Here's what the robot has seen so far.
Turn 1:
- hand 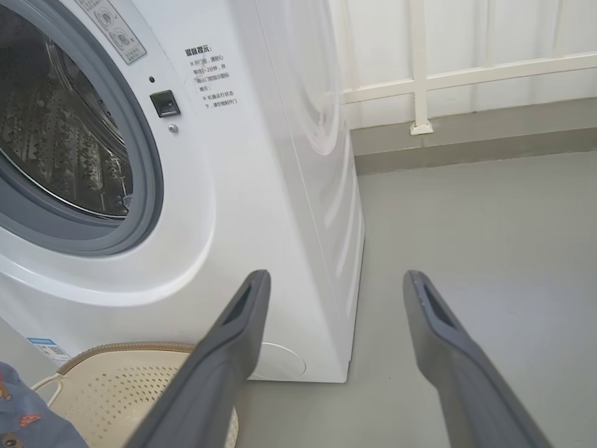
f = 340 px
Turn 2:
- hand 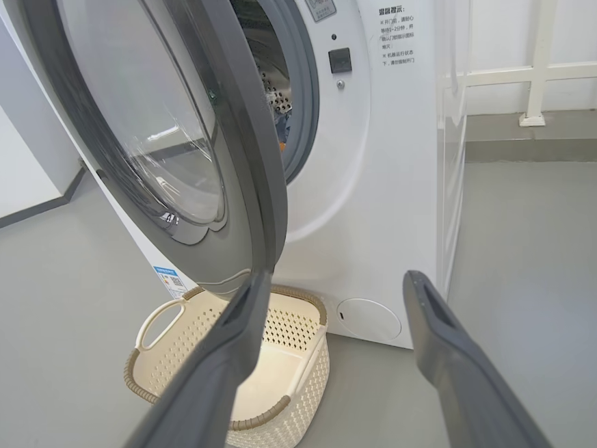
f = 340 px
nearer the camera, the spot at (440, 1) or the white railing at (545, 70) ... the spot at (440, 1)
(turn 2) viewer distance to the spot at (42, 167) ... 1.324m
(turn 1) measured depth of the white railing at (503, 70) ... 0.899m
